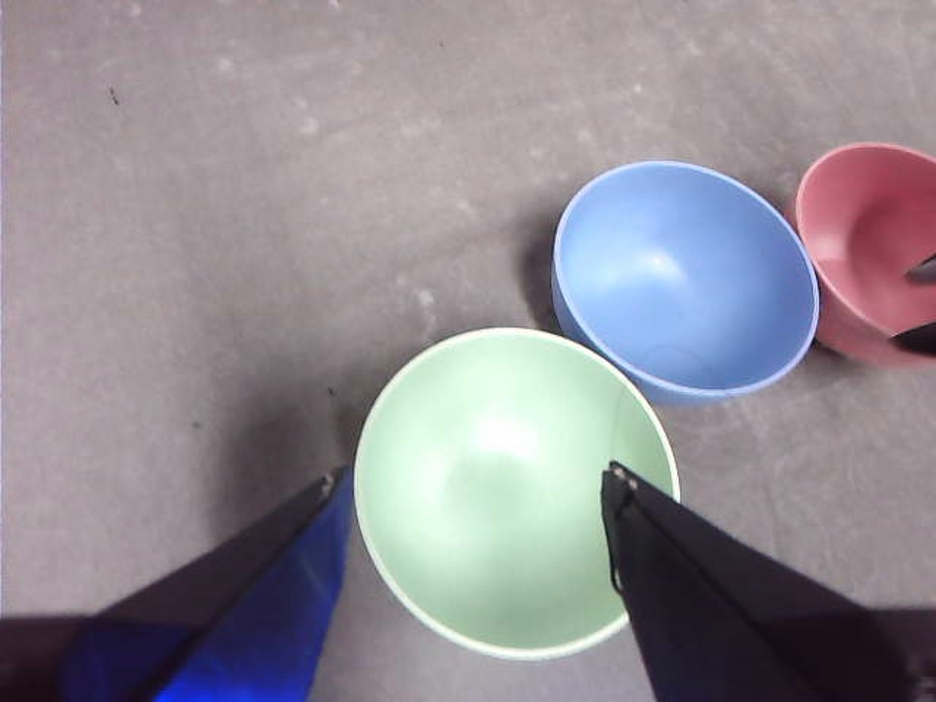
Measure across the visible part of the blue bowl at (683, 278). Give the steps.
True span ≈ 14.6 cm
Edges: (575, 197), (793, 365)
Apparent span = √((793 - 575)² + (365 - 197)²) = 275 px
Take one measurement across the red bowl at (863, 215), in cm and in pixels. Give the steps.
True span ≈ 13.8 cm
Edges: (863, 144), (863, 360)
Apparent span = 360 - 144 = 216 px
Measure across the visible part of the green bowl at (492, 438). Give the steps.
True span ≈ 15.0 cm
Edges: (448, 637), (570, 342)
Apparent span = √((570 - 448)² + (637 - 342)²) = 319 px
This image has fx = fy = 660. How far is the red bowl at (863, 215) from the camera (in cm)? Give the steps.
Distance from the camera = focal length · true span / apparent span = 660 · 13.8 / 216 = 42.2 cm
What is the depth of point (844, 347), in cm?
39.7
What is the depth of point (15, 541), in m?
0.34
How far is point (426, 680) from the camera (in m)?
0.33
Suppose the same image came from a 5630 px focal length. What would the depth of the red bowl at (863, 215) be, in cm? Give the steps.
Distance from the camera = focal length · true span / apparent span = 5630 · 13.8 / 216 = 359.7 cm
